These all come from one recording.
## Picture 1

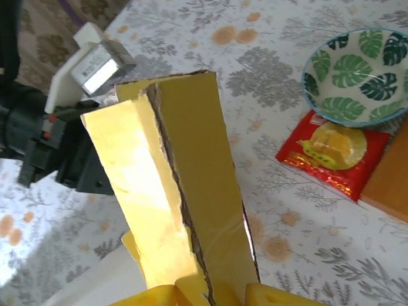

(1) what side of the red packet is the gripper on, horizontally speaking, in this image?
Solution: Left.
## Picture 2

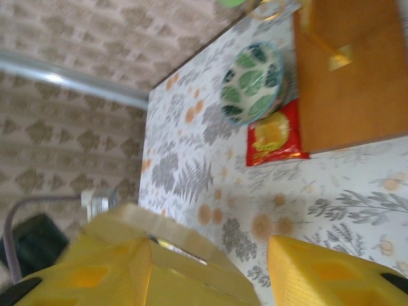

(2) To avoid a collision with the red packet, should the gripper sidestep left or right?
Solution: Left.
